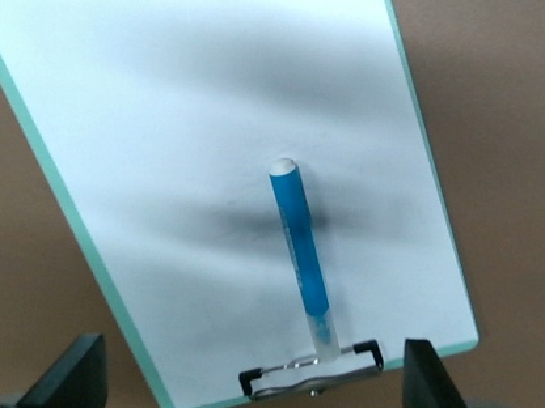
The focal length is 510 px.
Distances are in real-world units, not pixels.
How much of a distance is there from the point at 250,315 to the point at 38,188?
154 mm

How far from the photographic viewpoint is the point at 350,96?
27.8 cm

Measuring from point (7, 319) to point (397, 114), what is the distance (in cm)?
29.0

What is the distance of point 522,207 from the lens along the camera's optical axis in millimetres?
294

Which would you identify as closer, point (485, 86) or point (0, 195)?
point (485, 86)

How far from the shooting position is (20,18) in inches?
10.98

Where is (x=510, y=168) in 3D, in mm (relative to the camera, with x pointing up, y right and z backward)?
(21, 138, -286)

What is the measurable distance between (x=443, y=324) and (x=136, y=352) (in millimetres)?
203

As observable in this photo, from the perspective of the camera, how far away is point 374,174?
293 millimetres

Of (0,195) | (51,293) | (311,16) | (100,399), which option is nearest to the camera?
(100,399)

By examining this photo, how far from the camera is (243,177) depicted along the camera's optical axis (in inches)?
11.83

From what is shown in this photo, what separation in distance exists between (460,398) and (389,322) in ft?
0.693

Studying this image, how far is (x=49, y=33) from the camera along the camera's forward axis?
0.280 meters

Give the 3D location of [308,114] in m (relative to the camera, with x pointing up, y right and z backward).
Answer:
(0.051, 0.020, -0.284)

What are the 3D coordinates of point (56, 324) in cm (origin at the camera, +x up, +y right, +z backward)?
(-8.1, -14.5, -35.2)

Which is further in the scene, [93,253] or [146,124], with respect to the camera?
[93,253]

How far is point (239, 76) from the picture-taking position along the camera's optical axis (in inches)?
11.00

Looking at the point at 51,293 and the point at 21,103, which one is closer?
the point at 21,103

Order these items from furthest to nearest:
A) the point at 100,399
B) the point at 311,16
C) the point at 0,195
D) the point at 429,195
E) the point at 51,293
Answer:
the point at 51,293
the point at 0,195
the point at 429,195
the point at 311,16
the point at 100,399

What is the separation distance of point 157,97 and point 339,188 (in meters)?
0.118

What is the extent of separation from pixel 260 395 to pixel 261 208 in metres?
0.133

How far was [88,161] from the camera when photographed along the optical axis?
30.6cm

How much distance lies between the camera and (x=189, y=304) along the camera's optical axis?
33.5cm
